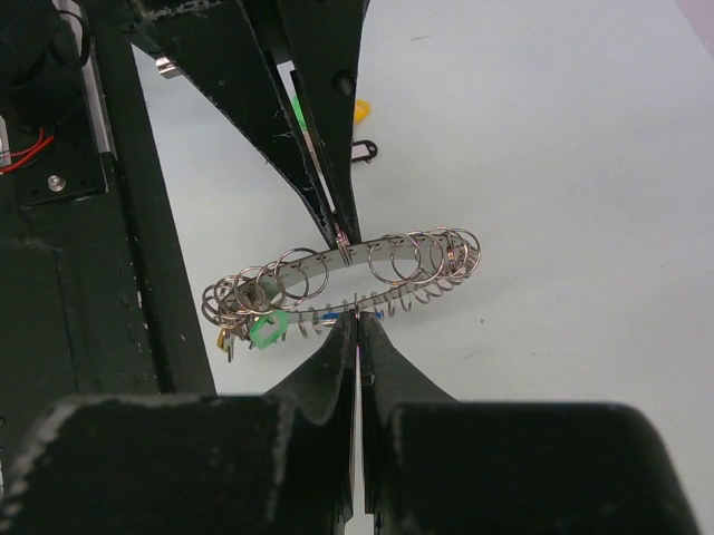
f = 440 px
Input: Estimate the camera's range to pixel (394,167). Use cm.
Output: I'd say 45.4 cm.
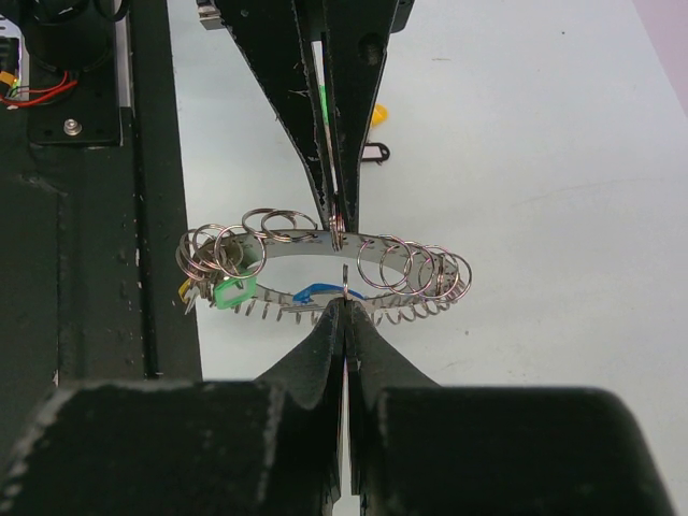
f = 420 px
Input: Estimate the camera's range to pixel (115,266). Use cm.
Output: I'd say 35.1 cm.
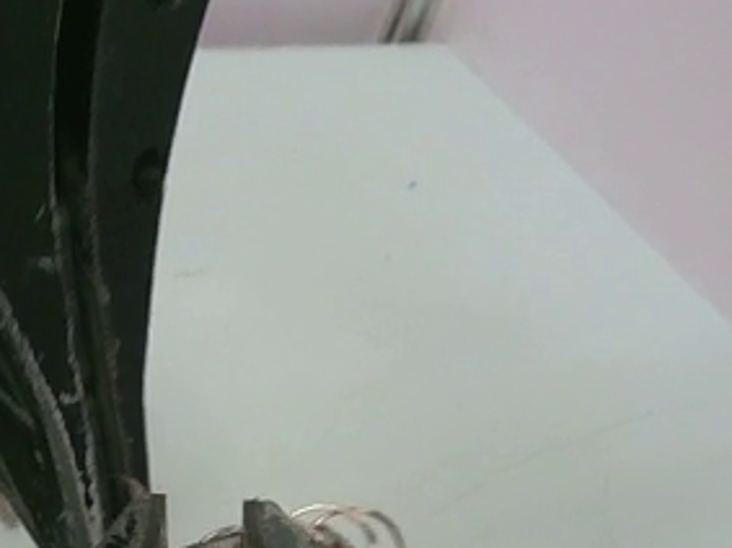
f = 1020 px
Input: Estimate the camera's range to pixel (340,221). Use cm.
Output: I'd say 69.9 cm.
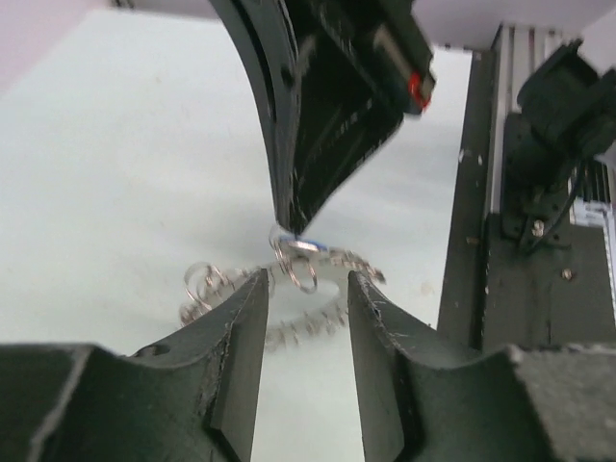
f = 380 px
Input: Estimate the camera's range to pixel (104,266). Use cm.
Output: I'd say 42.1 cm.
